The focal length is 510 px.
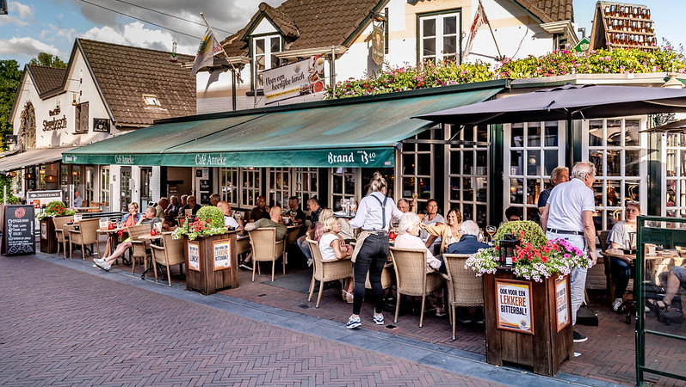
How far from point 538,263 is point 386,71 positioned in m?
7.28

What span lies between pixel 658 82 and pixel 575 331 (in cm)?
445

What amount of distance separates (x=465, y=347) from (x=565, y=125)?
4419 millimetres

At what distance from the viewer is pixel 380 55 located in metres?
11.6

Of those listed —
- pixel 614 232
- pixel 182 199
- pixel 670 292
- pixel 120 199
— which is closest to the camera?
pixel 670 292

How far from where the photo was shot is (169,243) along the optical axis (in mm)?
8776

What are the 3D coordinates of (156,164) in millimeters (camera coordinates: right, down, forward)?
(-3907, -603, 10597)

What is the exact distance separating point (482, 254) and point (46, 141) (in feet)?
84.3

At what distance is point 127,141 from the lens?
13552 millimetres

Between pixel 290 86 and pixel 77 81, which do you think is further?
pixel 77 81

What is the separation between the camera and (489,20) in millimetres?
10872

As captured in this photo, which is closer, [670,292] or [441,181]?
[670,292]

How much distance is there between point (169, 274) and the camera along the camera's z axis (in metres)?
8.73

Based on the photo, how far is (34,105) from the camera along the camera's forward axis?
26623mm

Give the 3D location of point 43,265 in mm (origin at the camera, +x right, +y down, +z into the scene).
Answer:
(-6584, 1580, 11138)

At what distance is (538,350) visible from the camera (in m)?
4.68

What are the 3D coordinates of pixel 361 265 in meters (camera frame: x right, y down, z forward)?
(0.22, 0.88, 6.18)

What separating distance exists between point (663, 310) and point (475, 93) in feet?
16.5

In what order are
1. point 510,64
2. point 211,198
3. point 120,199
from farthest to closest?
point 120,199 > point 211,198 > point 510,64

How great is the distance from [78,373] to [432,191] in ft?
21.7

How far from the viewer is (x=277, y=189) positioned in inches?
512

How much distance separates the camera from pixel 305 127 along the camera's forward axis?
9.53 metres

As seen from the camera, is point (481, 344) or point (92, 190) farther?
point (92, 190)
